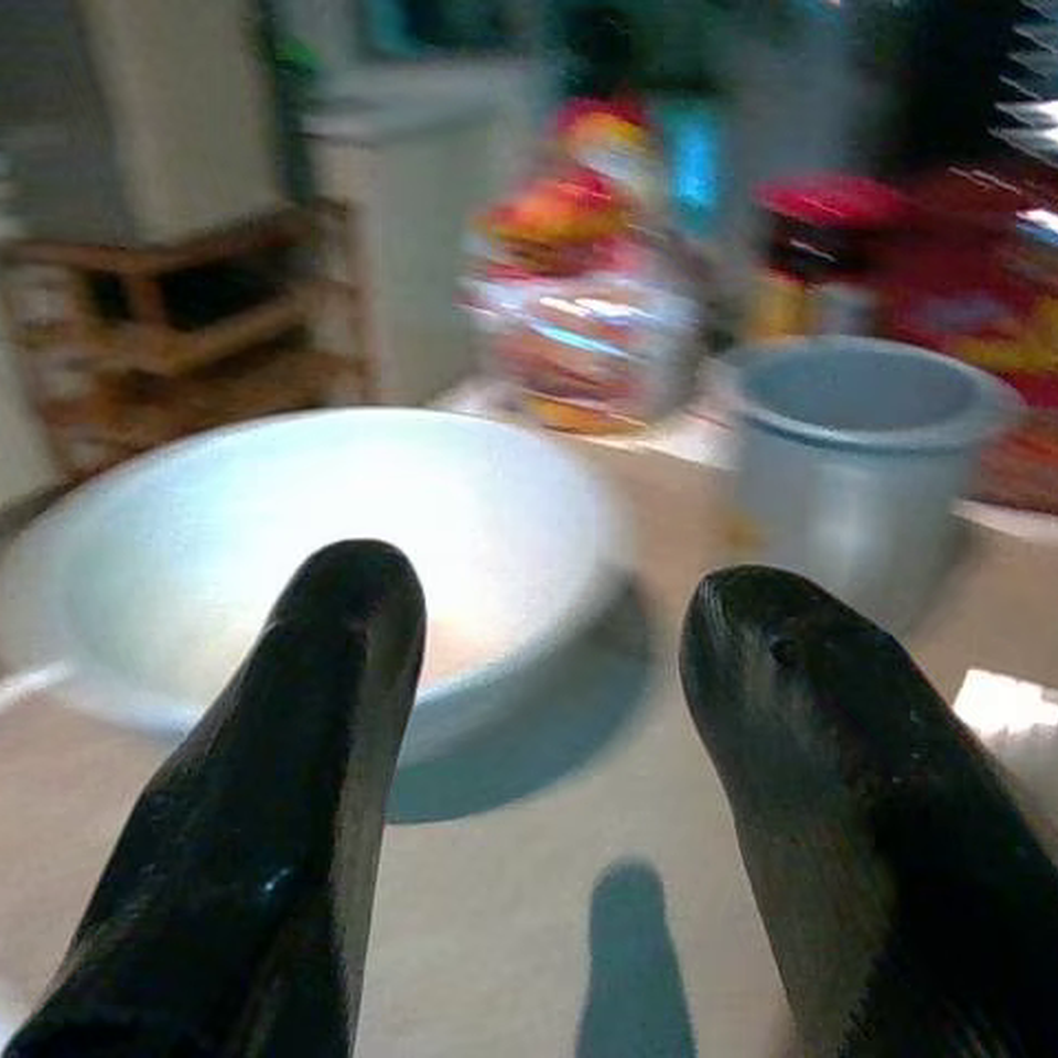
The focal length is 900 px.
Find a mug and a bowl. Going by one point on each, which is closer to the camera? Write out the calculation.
Mug: pixel (862, 452), depth ≈ 25.6 cm
Bowl: pixel (272, 519), depth ≈ 29.0 cm
Comparison: 25.6 < 29.0
Closer to the camera: mug
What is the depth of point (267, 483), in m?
0.292
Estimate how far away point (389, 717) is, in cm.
8.3
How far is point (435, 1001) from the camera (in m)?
0.197
